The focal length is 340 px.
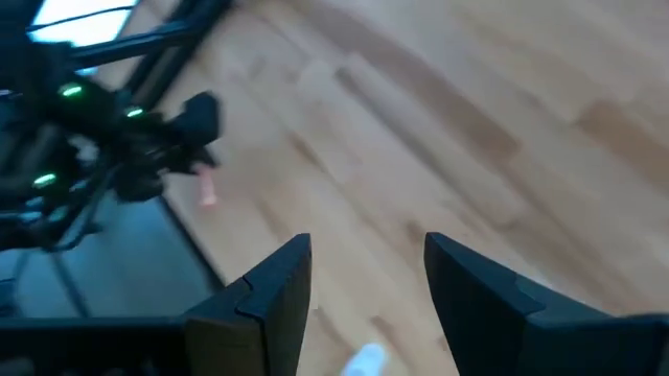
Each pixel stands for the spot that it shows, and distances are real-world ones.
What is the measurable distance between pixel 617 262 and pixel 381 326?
25.0 cm

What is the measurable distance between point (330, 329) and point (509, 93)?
34.4 cm

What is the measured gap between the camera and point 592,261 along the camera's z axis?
0.330 m

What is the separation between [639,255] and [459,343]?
347mm

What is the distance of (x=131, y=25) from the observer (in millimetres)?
590

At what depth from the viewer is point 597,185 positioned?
33.1 cm

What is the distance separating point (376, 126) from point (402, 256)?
0.159 metres

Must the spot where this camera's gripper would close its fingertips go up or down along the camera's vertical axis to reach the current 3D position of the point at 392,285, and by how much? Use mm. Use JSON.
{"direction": "down", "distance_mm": 96}

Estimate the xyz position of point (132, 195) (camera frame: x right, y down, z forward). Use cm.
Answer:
(-20.7, 0.8, 33.3)

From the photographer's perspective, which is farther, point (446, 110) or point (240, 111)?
point (240, 111)

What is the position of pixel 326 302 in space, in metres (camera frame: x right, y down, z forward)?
(-0.018, 0.144, 0.426)

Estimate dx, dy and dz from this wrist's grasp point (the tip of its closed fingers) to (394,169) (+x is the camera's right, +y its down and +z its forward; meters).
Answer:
(0.053, -0.041, 0.296)

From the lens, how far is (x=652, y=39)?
0.320 metres

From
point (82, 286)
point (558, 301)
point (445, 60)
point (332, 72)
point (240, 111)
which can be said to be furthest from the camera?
point (82, 286)

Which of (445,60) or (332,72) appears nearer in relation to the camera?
(445,60)

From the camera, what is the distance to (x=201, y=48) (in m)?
0.535

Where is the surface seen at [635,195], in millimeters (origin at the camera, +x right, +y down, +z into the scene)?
(281, 7, 321)

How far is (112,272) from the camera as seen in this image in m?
1.759

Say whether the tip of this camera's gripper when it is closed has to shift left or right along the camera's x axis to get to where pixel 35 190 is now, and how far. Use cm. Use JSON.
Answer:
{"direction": "left", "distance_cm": 25.7}

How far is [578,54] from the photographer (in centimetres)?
34.1

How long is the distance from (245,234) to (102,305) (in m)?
1.810

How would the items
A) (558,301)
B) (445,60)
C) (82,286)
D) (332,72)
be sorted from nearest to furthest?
1. (558,301)
2. (445,60)
3. (332,72)
4. (82,286)

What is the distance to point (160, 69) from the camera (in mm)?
551

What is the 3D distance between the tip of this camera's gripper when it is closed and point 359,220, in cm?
30.8

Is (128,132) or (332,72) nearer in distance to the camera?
(128,132)

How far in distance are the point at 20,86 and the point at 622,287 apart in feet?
1.798

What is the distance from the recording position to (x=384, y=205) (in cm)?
40.7
